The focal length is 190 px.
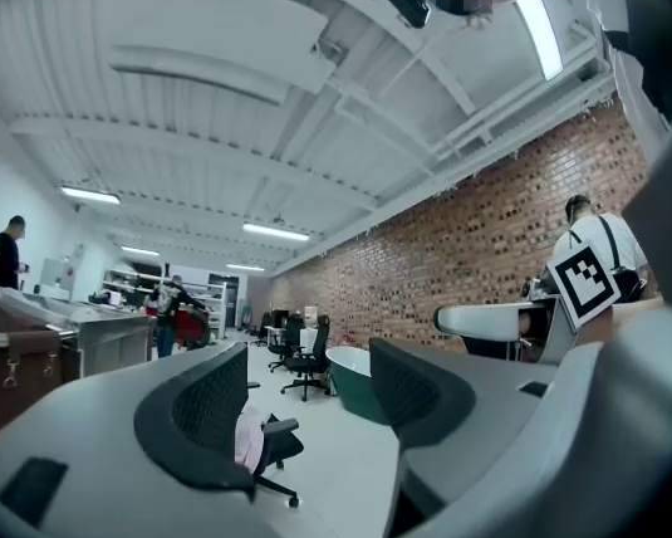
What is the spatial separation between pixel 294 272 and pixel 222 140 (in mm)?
4139

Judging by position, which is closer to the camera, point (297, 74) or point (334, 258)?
point (297, 74)

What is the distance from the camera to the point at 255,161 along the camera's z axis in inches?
73.76

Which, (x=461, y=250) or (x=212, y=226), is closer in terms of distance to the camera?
(x=461, y=250)

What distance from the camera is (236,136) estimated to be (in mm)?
1587

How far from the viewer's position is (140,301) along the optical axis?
3.704 metres

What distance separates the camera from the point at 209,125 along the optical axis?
1362 mm

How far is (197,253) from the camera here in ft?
16.731

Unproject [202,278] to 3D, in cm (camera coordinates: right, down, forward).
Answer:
(-442.7, 41.0, 544.9)

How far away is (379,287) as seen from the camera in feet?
9.102

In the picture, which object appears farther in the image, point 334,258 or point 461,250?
point 334,258

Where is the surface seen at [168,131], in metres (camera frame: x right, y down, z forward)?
(-1.802, -1.486, 1.263)

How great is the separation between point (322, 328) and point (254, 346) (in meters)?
3.944

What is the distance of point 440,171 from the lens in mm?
2069

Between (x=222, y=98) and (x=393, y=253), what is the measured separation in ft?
8.872

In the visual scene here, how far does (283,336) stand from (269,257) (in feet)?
7.834

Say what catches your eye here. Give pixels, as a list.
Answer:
- garment (248, 439)

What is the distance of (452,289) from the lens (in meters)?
1.927
